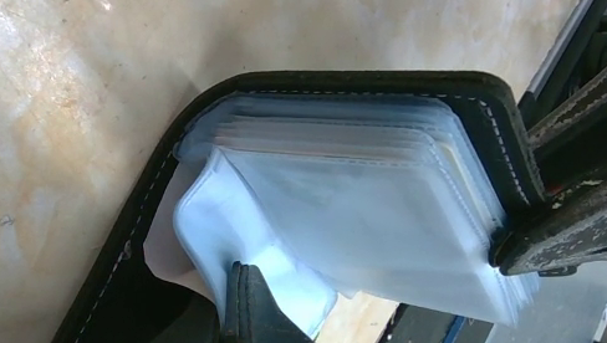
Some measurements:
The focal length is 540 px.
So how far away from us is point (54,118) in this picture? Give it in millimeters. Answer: Depth: 105 millimeters.
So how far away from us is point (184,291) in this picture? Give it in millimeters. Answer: Depth: 137 millimeters.
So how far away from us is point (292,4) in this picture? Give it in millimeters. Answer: Depth: 156 millimeters.
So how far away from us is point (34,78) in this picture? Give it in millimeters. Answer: Depth: 100 millimeters.
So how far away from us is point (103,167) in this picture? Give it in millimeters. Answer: Depth: 116 millimeters.
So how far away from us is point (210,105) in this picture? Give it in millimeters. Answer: Depth: 129 millimeters.
